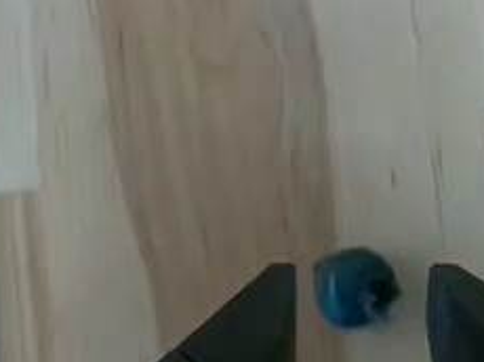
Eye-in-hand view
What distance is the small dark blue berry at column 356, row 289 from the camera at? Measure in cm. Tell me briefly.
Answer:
12.3 centimetres from the camera.
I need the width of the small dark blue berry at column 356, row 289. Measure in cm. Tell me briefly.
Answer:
1.5 centimetres wide.
